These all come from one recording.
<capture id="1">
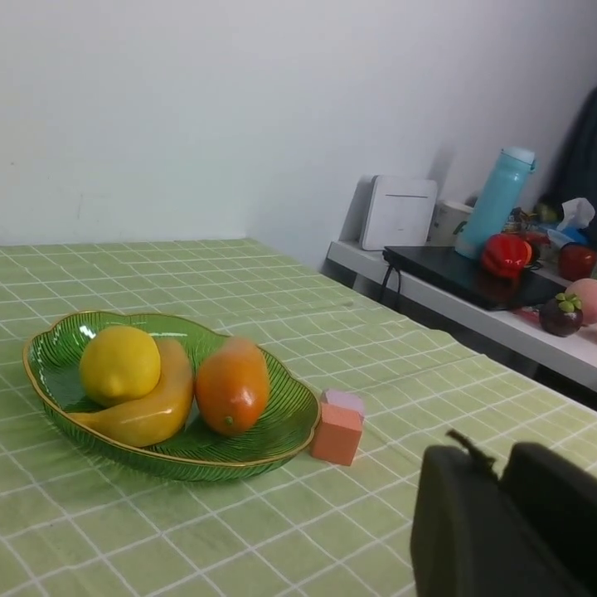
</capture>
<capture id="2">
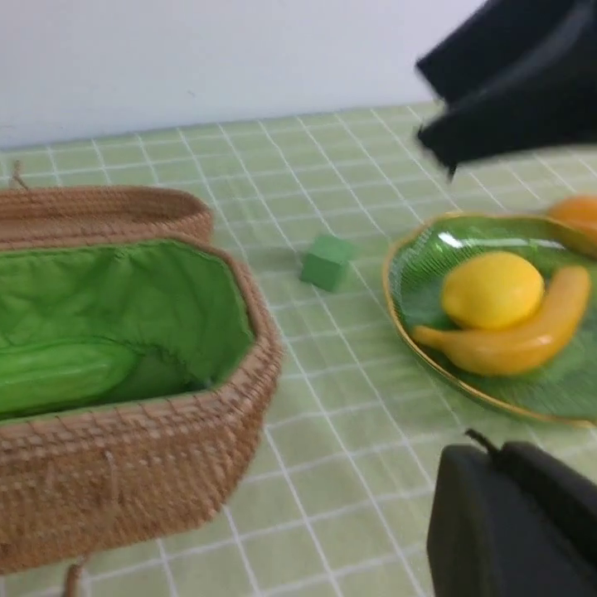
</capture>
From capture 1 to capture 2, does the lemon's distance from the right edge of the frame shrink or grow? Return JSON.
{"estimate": "shrink"}
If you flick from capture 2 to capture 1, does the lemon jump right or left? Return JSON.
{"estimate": "left"}
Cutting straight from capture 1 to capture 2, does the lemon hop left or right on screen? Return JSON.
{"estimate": "right"}
